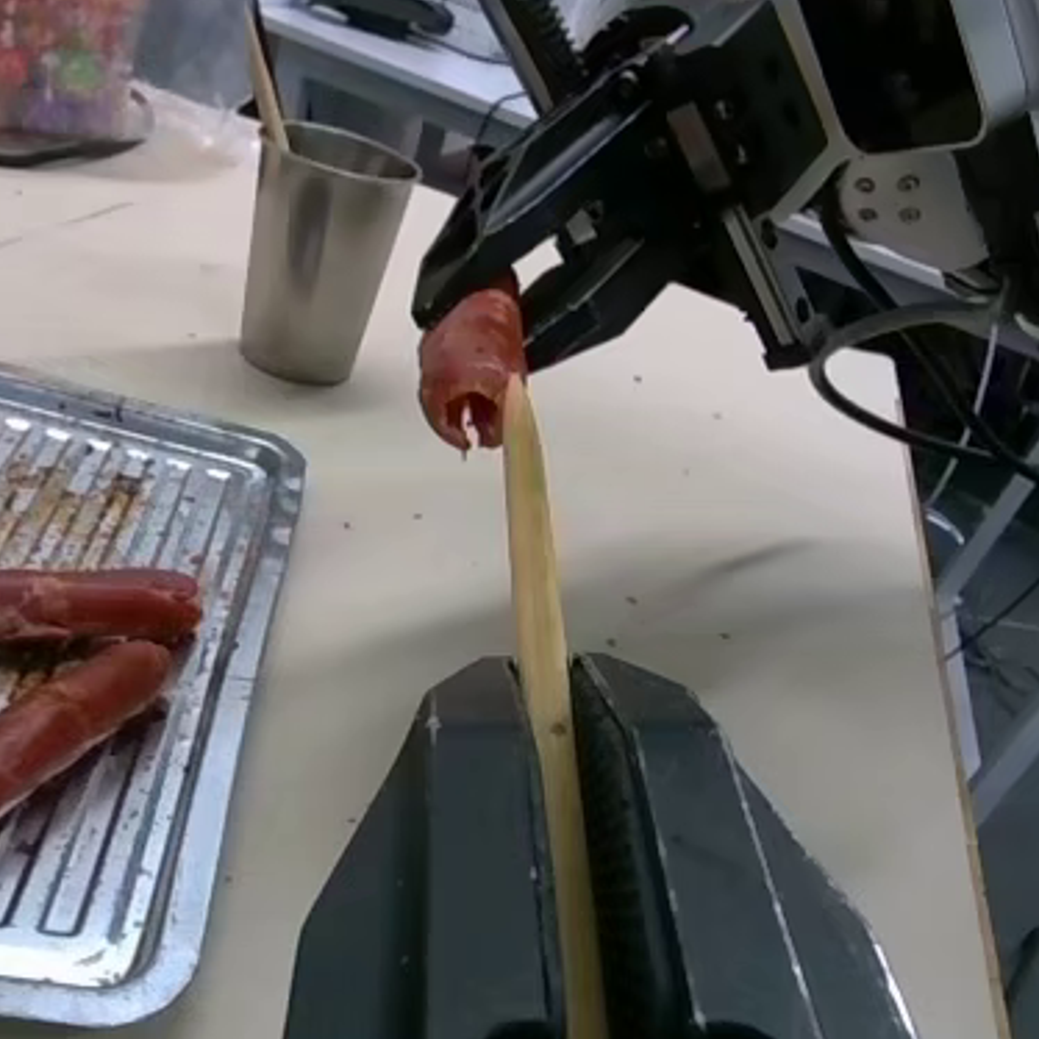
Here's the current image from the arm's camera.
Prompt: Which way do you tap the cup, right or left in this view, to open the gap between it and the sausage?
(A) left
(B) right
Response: (B)

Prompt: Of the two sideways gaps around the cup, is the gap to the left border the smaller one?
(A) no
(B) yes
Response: (B)

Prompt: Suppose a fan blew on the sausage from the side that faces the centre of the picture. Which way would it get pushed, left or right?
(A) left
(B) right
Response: (A)

